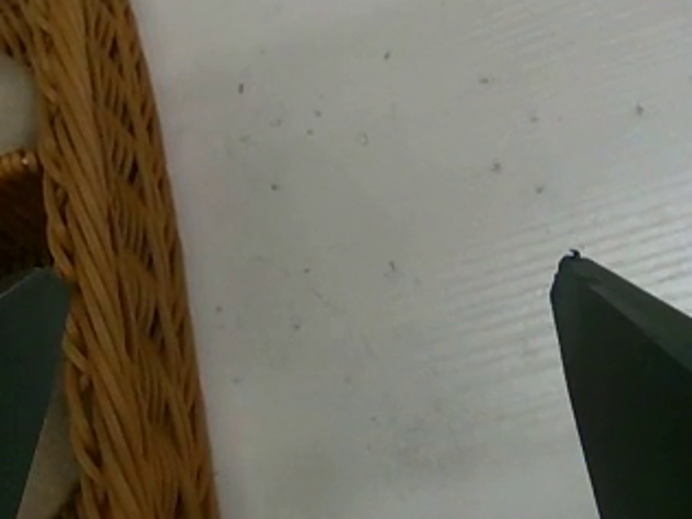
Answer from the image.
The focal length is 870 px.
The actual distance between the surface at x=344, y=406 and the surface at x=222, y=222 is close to 74 mm.
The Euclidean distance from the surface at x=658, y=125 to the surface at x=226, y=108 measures 142 mm.
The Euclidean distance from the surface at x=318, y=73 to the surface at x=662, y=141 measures 113 mm.
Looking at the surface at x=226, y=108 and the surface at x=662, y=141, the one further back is the surface at x=226, y=108.
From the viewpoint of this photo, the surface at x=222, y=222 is 288 mm away.
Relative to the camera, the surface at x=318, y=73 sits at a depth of 291 mm.
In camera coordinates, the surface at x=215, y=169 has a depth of 294 mm.
